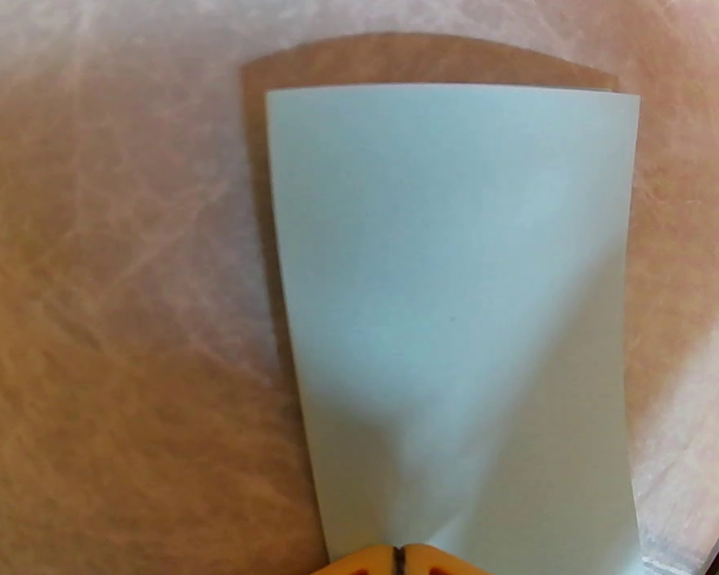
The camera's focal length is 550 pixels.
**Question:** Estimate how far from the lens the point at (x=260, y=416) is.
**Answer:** Approx. 7.3 centimetres

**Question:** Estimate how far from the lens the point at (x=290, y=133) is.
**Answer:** Approx. 6.9 centimetres

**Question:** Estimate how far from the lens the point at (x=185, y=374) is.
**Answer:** Approx. 6.6 centimetres

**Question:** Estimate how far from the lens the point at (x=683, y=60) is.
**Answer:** Approx. 14.8 centimetres

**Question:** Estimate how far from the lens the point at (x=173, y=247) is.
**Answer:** Approx. 6.2 centimetres

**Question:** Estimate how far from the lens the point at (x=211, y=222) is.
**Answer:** Approx. 6.5 centimetres

